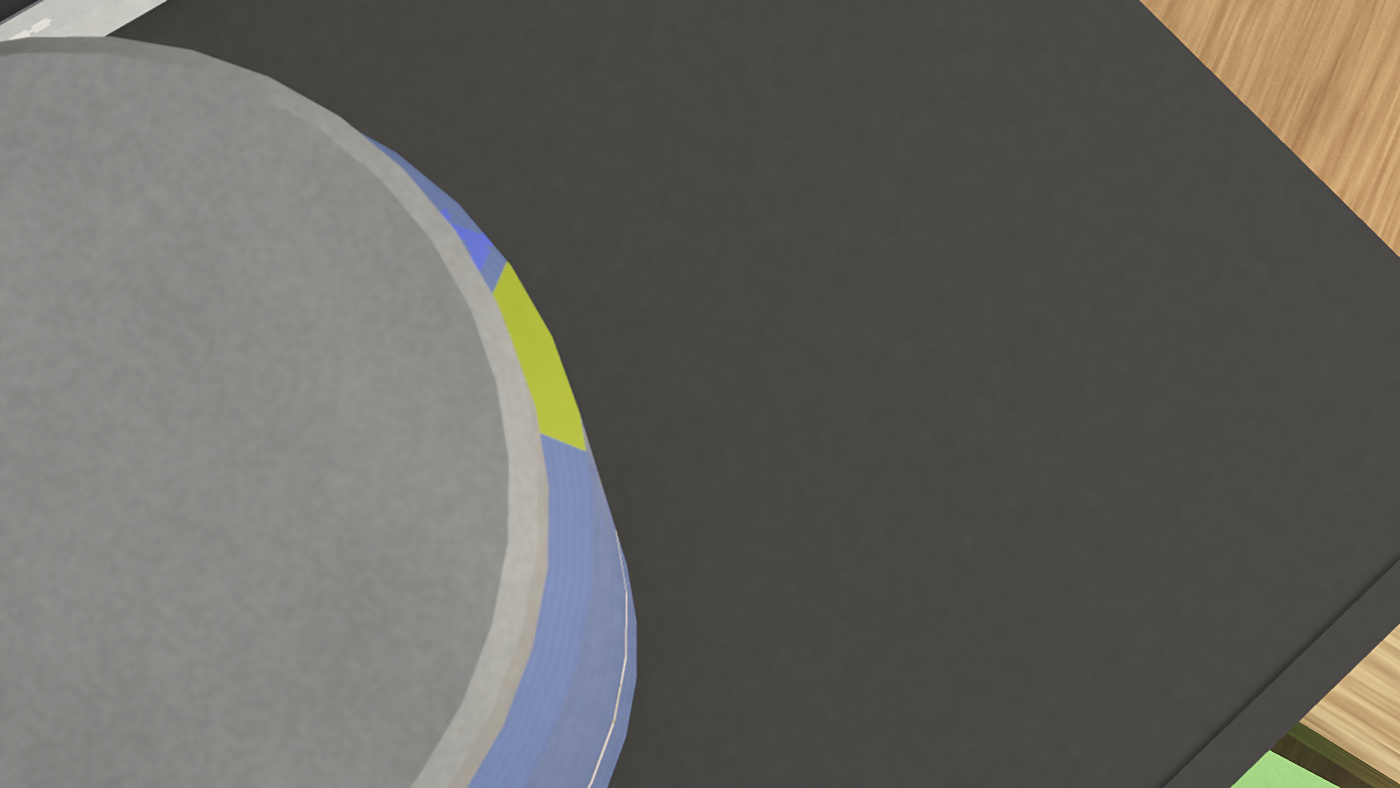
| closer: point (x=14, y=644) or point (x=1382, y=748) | point (x=14, y=644) |
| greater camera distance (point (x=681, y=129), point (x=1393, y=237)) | point (x=1393, y=237) |
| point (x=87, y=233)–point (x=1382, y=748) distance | 45.1 centimetres |
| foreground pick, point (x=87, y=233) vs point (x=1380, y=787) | point (x=87, y=233) |
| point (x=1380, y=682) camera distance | 59.6 centimetres |
